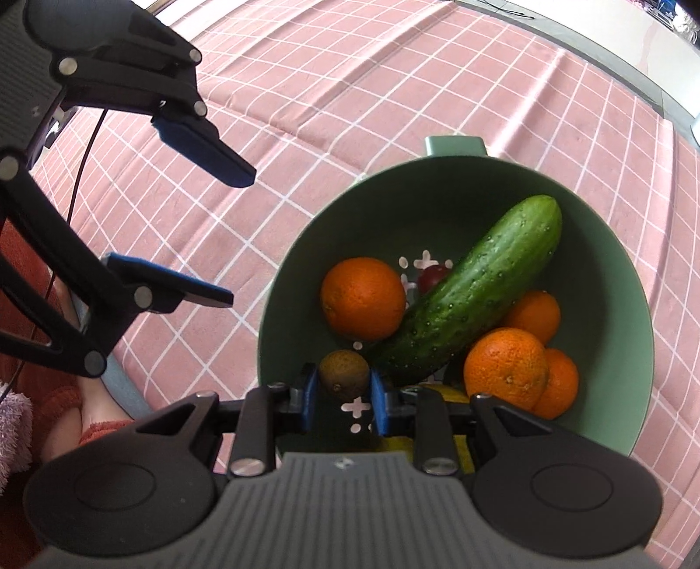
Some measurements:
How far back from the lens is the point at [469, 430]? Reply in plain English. The point at [469, 430] is at a depth of 8.7 cm.
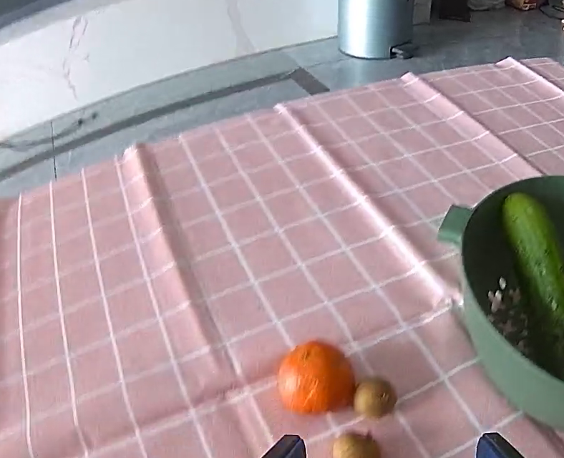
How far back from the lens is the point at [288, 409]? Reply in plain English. The point at [288, 409] is at a depth of 31.7 cm.
